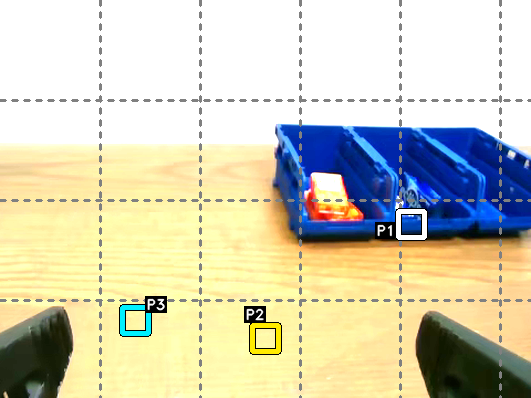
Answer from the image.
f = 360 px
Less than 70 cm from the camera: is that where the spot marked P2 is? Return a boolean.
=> true
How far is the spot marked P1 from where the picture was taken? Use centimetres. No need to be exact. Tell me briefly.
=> Depth: 40 cm.
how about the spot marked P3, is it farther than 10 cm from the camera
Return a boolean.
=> true
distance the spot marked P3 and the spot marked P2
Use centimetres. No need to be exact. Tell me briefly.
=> roughly 11 cm
